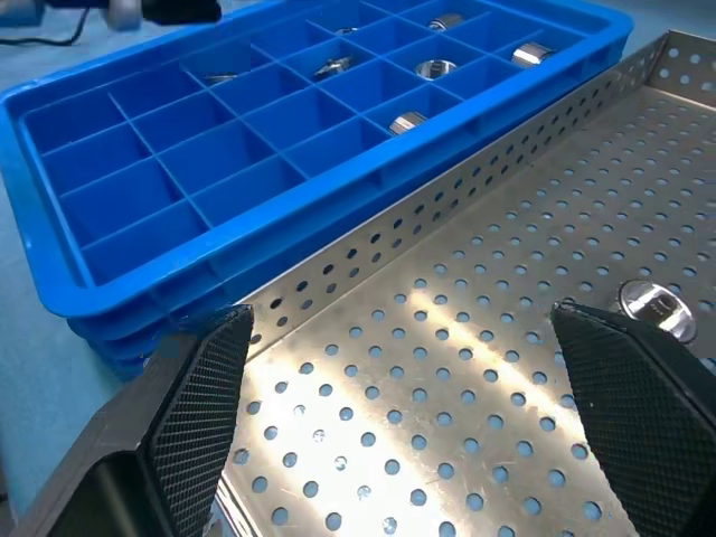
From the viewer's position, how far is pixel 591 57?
0.299 m

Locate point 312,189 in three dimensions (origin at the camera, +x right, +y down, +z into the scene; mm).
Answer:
(-18, -37, 208)

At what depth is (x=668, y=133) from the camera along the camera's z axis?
0.322m

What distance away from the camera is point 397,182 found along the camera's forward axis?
236 mm

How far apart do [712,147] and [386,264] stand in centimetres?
25.8

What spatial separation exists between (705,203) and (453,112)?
0.577 feet

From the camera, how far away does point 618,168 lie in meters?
0.302

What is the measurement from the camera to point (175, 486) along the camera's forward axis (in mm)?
64

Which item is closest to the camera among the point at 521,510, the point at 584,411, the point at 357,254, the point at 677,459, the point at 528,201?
the point at 677,459

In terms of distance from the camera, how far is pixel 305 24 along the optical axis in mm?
398

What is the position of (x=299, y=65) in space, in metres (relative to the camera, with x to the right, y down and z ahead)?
(-0.041, -0.163, 0.355)

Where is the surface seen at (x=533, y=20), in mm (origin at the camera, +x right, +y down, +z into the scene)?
(148, -200, 354)

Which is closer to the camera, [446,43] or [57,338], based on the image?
[57,338]

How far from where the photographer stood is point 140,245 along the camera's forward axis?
23.8cm

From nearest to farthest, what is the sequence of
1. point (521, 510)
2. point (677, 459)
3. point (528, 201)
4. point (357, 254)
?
1. point (677, 459)
2. point (521, 510)
3. point (357, 254)
4. point (528, 201)

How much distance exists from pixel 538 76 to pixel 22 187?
0.304 meters

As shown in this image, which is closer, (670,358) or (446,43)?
(670,358)

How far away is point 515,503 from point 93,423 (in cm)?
16.6

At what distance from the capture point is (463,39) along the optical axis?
0.365 meters

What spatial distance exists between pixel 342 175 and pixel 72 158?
0.644 feet

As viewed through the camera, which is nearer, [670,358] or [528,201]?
[670,358]

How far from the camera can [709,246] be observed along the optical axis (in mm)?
255

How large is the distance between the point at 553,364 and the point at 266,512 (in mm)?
144
